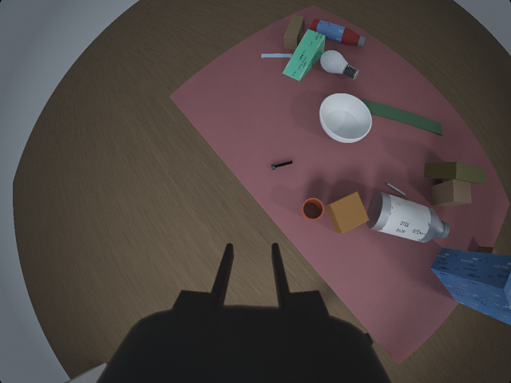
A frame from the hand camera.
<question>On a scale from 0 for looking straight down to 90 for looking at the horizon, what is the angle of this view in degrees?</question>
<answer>14 deg.</answer>
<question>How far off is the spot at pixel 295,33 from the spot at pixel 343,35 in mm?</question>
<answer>113 mm.</answer>
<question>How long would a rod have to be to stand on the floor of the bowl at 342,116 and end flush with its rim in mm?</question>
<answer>34 mm.</answer>
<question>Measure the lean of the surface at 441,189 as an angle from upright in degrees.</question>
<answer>0 deg.</answer>
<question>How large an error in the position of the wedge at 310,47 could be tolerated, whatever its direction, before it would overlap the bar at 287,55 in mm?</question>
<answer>10 mm.</answer>
